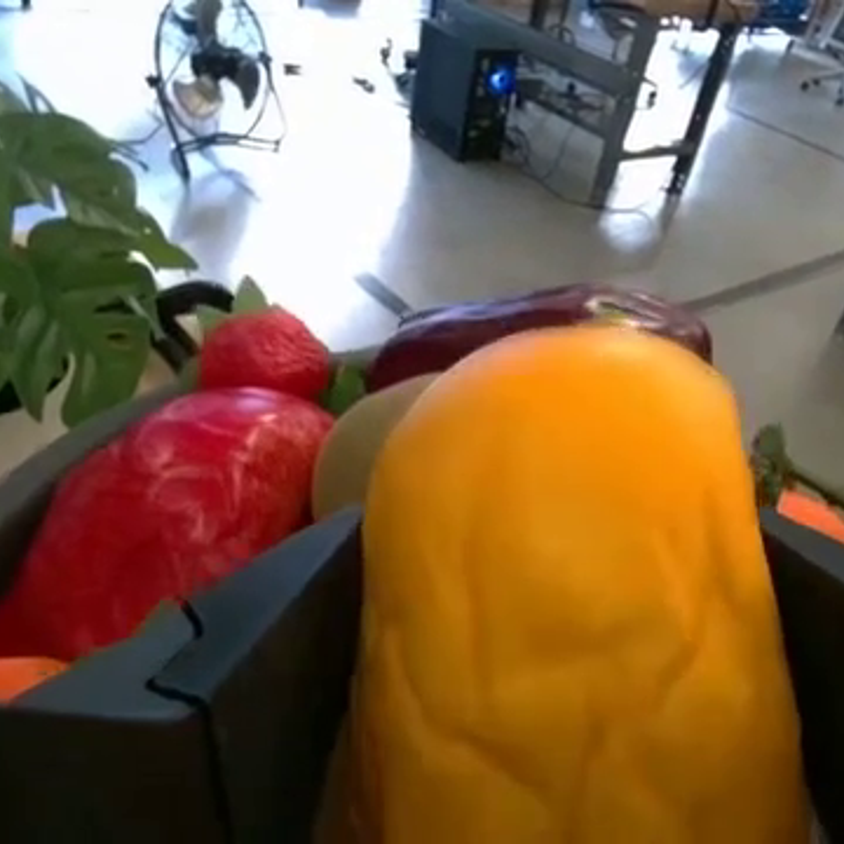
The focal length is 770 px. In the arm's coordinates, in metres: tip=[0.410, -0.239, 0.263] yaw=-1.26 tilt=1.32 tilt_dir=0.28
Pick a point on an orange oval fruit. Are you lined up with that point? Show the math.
Orange oval fruit: pixel (556, 516)
Going straight down, the gripper lands at: (566, 548)
Offset right in the image ~ -0.008 m
Offset up in the image ~ -0.021 m (measured parallel to the ground, though from here the point appears above the landing spot)
Image right, in the arm's axes = (cos(yaw), sin(yaw)) = (cos(-1.26), sin(-1.26)) = (0.306, -0.952)
Image up, in the arm's axes = (-sin(yaw), cos(yaw)) = (0.952, 0.306)
Move = offset right * image right + offset up * image up = -0.008 * (0.306, -0.952) + (-0.021) * (0.952, 0.306) = (-0.022, 0.001) m
Target = tip + move = (0.410, -0.239) + (-0.022, 0.001) = (0.388, -0.238) m
Length of the move = sqrt((-0.022)**2 + 0.001**2) = 0.022 m
Lined up (within 0.02 m)? 0.022 >= 0.02, so no
